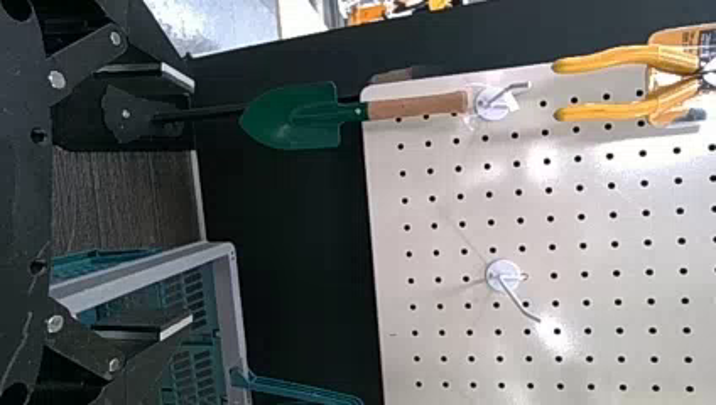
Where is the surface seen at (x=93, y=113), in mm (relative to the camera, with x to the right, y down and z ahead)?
(-278, -92, 381)

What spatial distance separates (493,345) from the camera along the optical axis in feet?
1.339

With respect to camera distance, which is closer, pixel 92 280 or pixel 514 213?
pixel 92 280

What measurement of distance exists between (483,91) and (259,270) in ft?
1.247

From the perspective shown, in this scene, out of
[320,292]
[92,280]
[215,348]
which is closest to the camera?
[92,280]

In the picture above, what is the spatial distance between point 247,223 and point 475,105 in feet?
1.138

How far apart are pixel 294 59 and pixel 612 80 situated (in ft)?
1.216

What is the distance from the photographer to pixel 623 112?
28.2cm

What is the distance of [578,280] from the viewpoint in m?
0.386

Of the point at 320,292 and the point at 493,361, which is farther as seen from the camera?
the point at 320,292

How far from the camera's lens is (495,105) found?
33.5 centimetres

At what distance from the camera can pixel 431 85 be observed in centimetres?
38.3

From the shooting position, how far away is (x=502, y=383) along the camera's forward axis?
412mm

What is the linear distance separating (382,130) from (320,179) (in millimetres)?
131

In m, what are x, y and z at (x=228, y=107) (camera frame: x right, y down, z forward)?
(-0.155, -0.113, 0.436)

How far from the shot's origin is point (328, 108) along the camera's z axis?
1.165 ft

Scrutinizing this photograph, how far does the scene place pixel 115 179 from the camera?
15.74 inches

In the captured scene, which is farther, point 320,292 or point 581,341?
point 320,292

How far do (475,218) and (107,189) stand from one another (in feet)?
1.308

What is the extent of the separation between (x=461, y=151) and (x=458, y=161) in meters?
0.011

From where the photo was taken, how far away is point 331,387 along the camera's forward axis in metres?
0.516

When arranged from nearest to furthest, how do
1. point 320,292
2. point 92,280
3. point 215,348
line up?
point 92,280 < point 215,348 < point 320,292

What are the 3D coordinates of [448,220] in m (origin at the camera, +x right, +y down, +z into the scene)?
(0.100, 0.021, 0.405)
